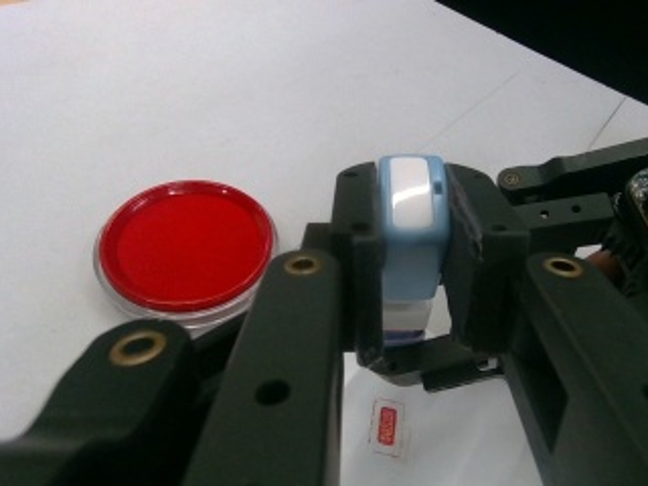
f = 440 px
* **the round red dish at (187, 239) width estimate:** 7.3 cm.
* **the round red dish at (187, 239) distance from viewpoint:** 20.3 cm.
